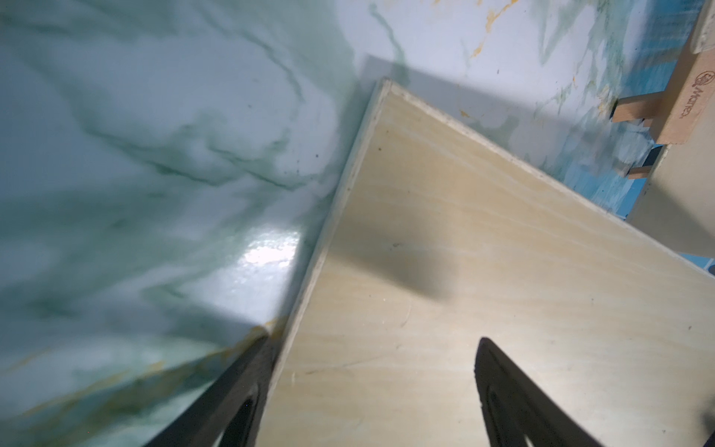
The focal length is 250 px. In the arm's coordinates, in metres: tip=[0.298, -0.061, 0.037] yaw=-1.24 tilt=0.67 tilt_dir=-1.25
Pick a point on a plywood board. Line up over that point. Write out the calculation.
Plywood board: at (463, 250)
Going straight down, the gripper lands at: (346, 323)
Gap right in the image ≈ 0.060 m
Gap up in the image ≈ 0.015 m
Image right, in the arm's axes = (cos(yaw), sin(yaw)) = (cos(-1.24), sin(-1.24)) = (0.325, -0.946)
Image up, in the arm's axes = (-sin(yaw), cos(yaw)) = (0.946, 0.325)
Move = gap right * image right + gap up * image up = 0.060 * (0.325, -0.946) + 0.015 * (0.946, 0.325) = (0.034, -0.052) m
Target = tip + move = (0.298, -0.061) + (0.034, -0.052) = (0.332, -0.113) m
Distance to move = sqrt(0.034^2 + (-0.052)^2) = 0.062 m
Lined up before moving (within 0.02 m)? 0.062 >= 0.02, so no
